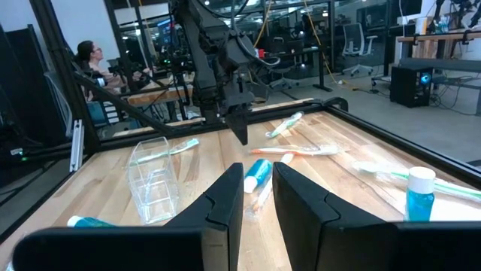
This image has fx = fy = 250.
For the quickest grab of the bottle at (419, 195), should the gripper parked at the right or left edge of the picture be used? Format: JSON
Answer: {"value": "right"}
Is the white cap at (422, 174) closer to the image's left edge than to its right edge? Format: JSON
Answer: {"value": "no"}
